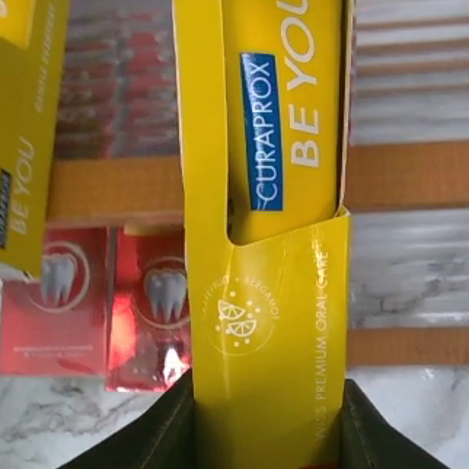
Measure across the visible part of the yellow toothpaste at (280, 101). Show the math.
Physical size: about 2.4 cm
Edges: (227, 101), (340, 101)
Apparent size = 340 - 227 = 113 px
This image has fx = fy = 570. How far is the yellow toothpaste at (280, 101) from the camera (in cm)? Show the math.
Distance from the camera = focal length * physical size / apparent size = 570 * 2.4 / 113 = 12.1 cm
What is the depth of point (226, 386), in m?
0.116
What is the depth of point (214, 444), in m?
0.117
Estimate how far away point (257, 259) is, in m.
0.113
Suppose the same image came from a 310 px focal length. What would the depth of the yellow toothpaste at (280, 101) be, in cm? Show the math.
Distance from the camera = focal length * physical size / apparent size = 310 * 2.4 / 113 = 6.6 cm
